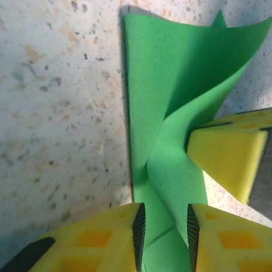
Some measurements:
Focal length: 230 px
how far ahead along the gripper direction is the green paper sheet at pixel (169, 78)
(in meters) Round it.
0.03

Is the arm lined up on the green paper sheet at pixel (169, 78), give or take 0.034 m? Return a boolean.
false

